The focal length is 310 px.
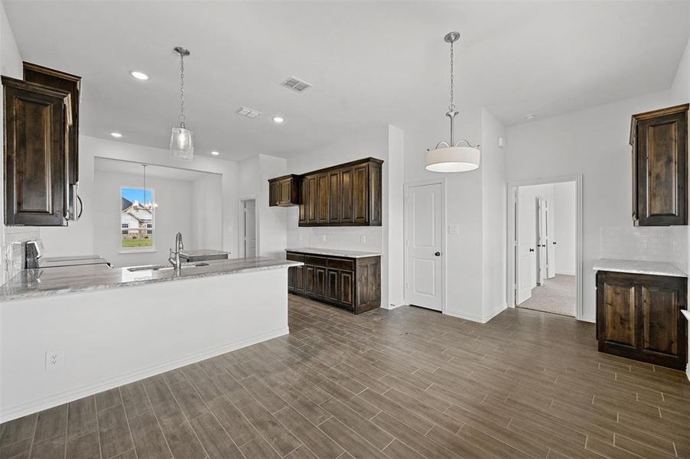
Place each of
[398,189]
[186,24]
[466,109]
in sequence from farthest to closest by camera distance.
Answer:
[398,189], [466,109], [186,24]

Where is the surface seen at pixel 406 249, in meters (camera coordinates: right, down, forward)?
(1.05, 0.35, 5.26)

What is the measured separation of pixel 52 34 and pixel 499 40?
390 cm

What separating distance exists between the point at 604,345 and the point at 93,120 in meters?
7.42

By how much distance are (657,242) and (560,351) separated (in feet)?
6.34

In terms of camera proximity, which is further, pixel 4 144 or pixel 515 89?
pixel 515 89

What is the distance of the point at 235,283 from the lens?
3.39 meters

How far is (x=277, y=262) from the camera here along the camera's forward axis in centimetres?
383

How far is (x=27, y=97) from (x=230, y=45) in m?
1.57

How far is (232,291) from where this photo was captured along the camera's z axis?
337 cm

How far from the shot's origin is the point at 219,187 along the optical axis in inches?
360

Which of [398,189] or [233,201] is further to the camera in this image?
[233,201]

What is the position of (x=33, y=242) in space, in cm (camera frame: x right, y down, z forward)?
(-359, 15, 354)

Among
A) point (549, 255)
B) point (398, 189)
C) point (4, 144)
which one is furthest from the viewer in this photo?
point (549, 255)

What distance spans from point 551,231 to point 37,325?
977 cm

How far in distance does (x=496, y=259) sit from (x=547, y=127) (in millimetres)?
2104

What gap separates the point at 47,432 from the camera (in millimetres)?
2037

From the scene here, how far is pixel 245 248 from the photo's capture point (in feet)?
26.0

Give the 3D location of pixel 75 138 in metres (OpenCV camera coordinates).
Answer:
(-2.45, -0.82, 2.79)

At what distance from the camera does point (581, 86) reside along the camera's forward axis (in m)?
3.57

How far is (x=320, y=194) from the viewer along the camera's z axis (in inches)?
229

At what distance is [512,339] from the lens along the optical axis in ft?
12.0

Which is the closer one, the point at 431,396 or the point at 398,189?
the point at 431,396
